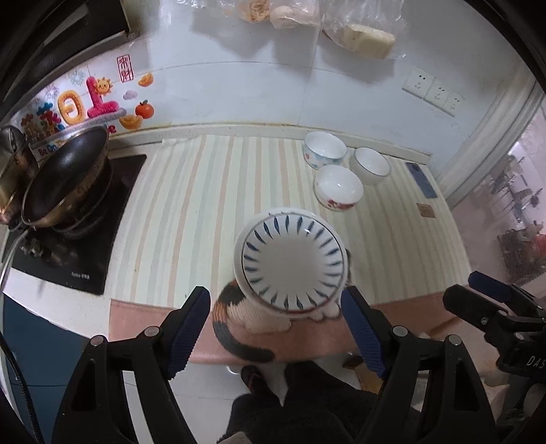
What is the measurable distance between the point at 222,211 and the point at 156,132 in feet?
1.129

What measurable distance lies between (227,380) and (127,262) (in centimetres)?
89.0

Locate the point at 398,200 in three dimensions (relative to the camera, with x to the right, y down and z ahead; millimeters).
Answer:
(350, -88, 513)

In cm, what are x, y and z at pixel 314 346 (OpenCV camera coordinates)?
(7.0, 19.9, 31.9)

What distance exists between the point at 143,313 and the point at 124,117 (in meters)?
0.532

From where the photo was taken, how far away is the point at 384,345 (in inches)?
2.55

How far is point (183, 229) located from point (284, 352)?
30.1 cm

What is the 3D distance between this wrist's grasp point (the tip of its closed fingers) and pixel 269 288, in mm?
214

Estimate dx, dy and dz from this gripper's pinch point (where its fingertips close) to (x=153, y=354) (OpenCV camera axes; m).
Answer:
(-0.045, 0.011, -0.073)

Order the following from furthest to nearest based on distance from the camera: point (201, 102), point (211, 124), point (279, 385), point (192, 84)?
point (279, 385) > point (211, 124) > point (201, 102) > point (192, 84)

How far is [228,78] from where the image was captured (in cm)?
39.3

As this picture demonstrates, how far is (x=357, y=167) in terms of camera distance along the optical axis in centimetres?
48.7

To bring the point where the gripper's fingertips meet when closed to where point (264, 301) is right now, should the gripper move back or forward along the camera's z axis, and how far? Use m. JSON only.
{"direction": "forward", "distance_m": 0.177}

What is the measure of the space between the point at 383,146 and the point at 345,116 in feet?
0.593

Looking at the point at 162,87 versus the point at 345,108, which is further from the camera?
the point at 345,108

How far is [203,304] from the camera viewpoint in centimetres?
10.2

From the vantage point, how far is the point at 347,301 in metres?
0.103

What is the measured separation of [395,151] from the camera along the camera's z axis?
59.4 centimetres

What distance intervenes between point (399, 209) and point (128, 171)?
0.748 meters

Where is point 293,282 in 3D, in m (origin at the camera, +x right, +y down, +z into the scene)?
(0.034, 0.089, 0.355)

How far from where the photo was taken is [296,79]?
16.01 inches

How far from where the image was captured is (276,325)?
32.9cm

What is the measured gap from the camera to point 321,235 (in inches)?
15.19

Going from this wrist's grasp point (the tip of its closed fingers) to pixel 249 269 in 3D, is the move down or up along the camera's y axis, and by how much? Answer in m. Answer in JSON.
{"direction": "down", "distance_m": 0.028}

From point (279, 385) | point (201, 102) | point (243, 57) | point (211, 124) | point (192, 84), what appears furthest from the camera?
point (279, 385)

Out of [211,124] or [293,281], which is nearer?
[293,281]

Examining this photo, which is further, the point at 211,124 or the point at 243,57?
the point at 211,124
